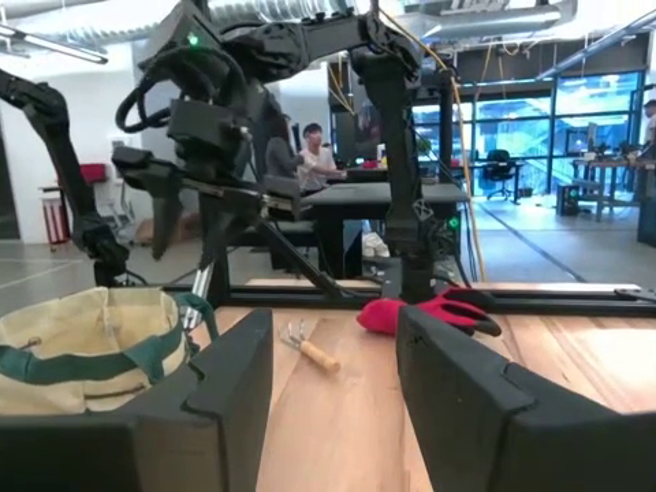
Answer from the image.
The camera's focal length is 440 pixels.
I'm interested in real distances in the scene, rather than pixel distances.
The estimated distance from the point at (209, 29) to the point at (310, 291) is 19.7 in.
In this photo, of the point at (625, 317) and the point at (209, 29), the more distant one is the point at (625, 317).
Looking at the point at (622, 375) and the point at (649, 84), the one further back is the point at (649, 84).
